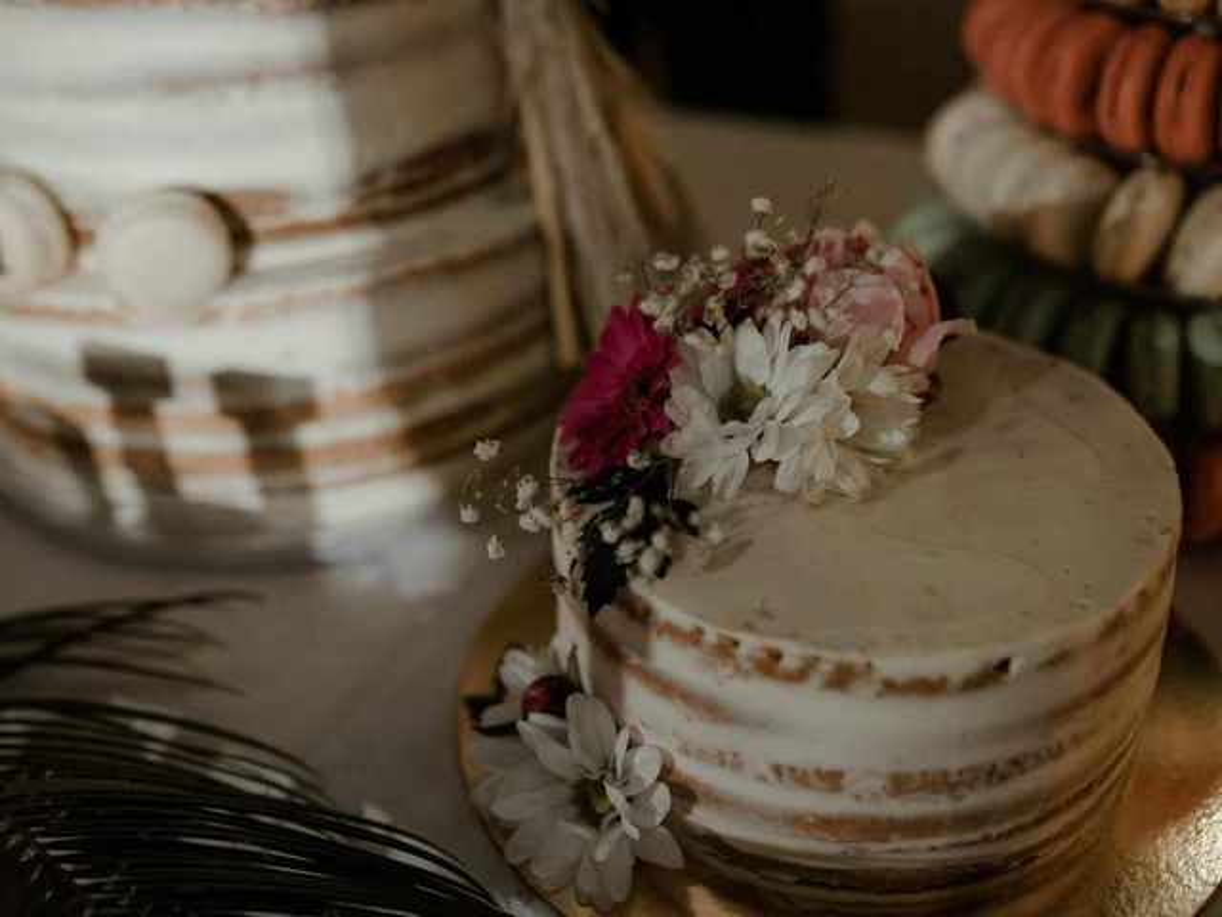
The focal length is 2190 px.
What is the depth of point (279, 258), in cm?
68.8
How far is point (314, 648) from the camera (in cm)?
70.8
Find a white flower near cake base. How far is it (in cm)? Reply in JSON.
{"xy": [581, 803], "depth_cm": 59.4}
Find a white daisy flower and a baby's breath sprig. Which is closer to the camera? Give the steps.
White daisy flower: at (741, 402), depth ≈ 58.1 cm
Baby's breath sprig: at (503, 499), depth ≈ 68.9 cm
Compare the depths: 58.1 < 68.9
Closer to the camera: white daisy flower
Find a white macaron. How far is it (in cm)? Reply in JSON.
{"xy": [167, 255], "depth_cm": 65.9}
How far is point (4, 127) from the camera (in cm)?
67.5
